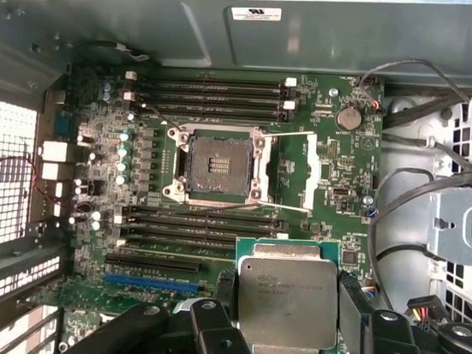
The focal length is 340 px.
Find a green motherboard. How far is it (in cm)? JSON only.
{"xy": [209, 157], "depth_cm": 31.5}
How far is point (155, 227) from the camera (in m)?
0.318
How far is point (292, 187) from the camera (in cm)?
30.6
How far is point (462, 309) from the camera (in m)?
0.269
